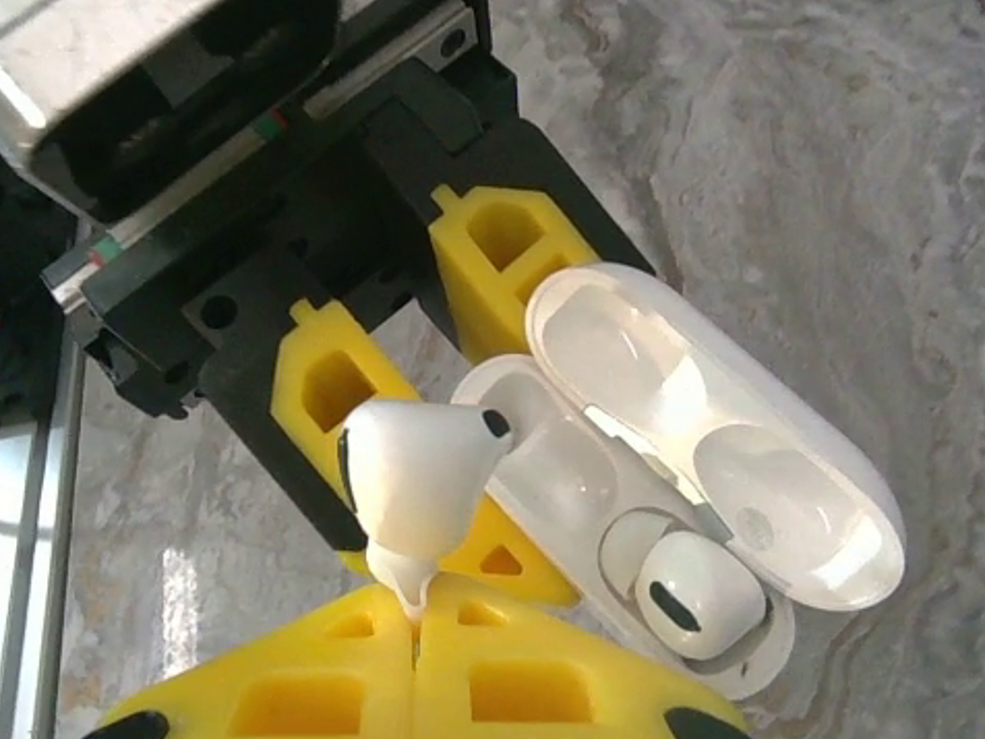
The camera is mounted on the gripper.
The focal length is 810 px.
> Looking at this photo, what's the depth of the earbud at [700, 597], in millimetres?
105 millimetres
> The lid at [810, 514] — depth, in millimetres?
105 millimetres
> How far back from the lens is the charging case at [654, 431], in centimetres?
11.2 centimetres
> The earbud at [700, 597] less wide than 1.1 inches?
yes
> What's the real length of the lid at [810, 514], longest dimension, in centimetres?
5.9 centimetres
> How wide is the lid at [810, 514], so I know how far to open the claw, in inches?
0.7 inches
